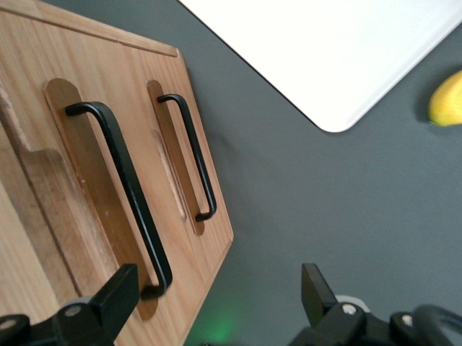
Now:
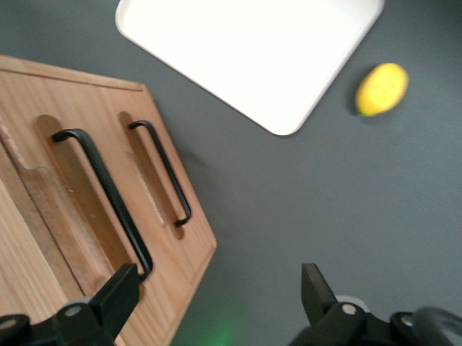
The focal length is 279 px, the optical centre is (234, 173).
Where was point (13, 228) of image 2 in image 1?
[5, 227]
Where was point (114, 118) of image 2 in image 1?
[142, 87]
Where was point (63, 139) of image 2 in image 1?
[80, 113]
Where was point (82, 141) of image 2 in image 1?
[102, 120]
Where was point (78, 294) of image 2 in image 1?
hidden
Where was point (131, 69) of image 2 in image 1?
[166, 29]
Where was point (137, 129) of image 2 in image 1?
[167, 103]
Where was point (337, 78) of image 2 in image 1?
[411, 73]
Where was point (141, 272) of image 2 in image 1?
[155, 282]
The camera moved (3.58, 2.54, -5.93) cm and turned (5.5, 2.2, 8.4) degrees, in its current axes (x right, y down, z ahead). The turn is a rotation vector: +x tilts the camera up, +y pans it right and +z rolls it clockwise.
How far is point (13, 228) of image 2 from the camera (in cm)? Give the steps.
Match in image 1: (5, 227)
Lens distortion: small
Without the rotation = (5, 227) rotated by (-5.5, -2.2, -8.4) degrees = (-8, 294)
Shift in y = 294 - 228 = 66 px
Pixels from centre = 294 - 173 = 121 px
Depth = (focal length * move down - pixels from centre * move ahead) / shift = (279 * 2.54 - 121 * (-5.93)) / 66 = (708.66 - (-717.53)) / 66 = 1426.19 / 66 = 21.6 cm
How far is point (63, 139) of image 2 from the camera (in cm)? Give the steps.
Match in image 1: (80, 113)
Lens distortion: small
Without the rotation = (80, 113) rotated by (-5.5, -2.2, -8.4) degrees = (62, 163)
Shift in y = 163 - 139 = 24 px
Pixels from centre = 163 - 173 = -10 px
Depth = (focal length * move down - pixels from centre * move ahead) / shift = (279 * 2.54 - (-10) * (-5.93)) / 24 = (708.66 - 59.3) / 24 = 649.36 / 24 = 27.1 cm
